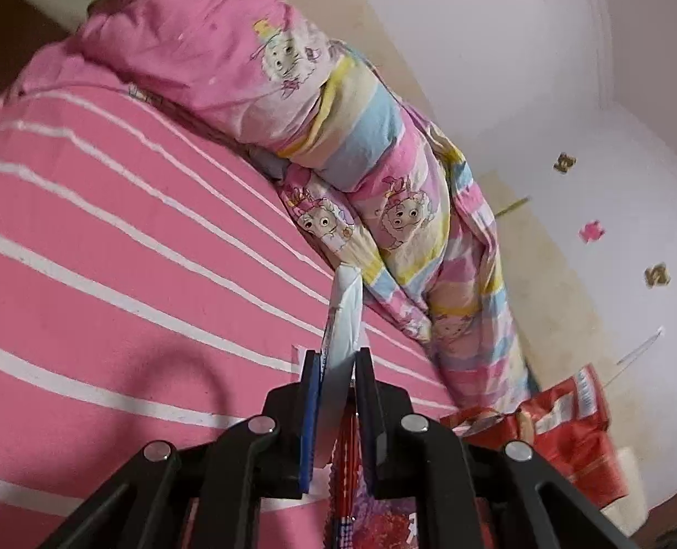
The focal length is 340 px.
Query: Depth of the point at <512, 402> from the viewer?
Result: 94.4 centimetres.
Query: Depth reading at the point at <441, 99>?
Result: 164.8 centimetres.
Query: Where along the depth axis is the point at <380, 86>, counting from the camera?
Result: 48.5 centimetres.
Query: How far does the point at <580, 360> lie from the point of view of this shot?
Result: 144.0 centimetres.
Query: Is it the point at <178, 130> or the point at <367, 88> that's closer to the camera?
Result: The point at <178, 130>.
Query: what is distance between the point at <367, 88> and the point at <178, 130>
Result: 28.5 centimetres.
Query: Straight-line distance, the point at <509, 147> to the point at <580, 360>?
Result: 148.9 centimetres.
